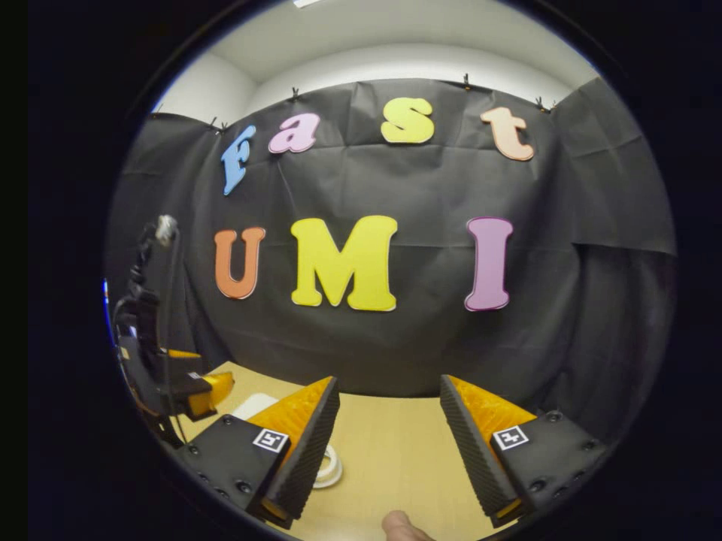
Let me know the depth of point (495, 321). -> It's 691 millimetres away.
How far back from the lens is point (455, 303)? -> Estimated at 709 millimetres.
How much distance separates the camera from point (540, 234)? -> About 659 millimetres from the camera.
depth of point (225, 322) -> Close to 938 millimetres.
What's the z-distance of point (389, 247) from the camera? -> Depth: 744 millimetres.
